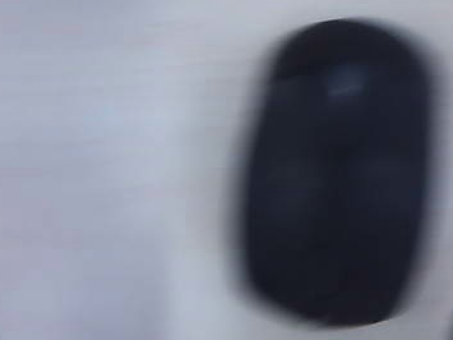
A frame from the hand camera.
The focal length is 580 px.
**Question:** can u tell if the black mouse is left or right of gripper
**Answer:** right

**Question:** depth from camera for the black mouse
[mm] Digits only.
**Answer:** 175

